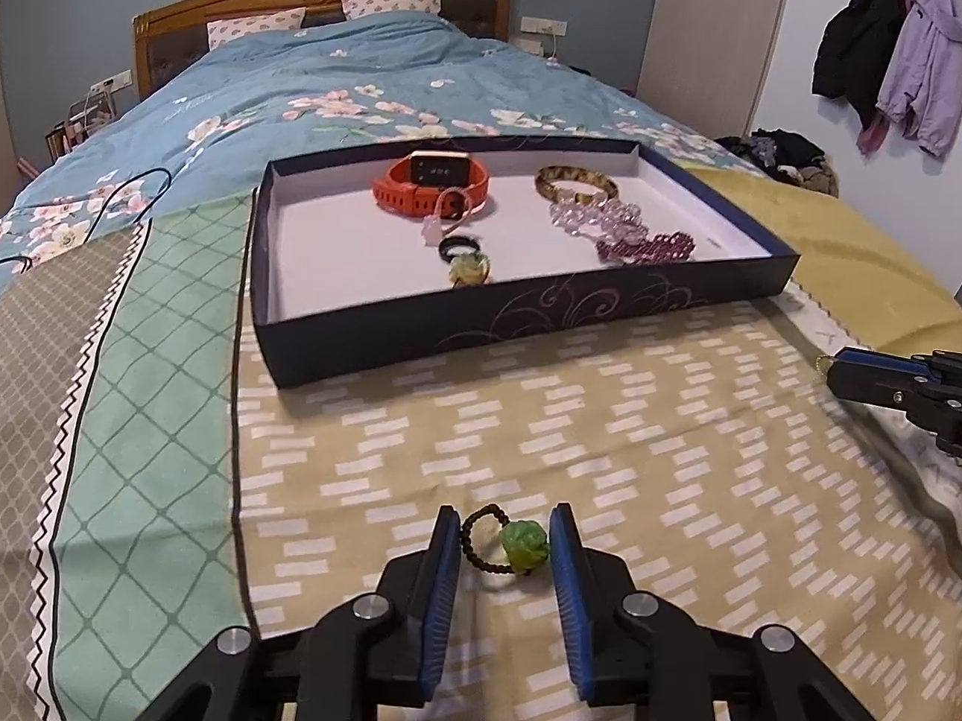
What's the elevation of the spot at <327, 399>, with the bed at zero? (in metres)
About 0.000 m.
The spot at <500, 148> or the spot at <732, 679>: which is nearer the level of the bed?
The spot at <500, 148>.
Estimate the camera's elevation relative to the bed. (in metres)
About 0.129 m.
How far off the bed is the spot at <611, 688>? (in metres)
About 0.050 m.
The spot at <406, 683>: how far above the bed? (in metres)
About 0.048 m.
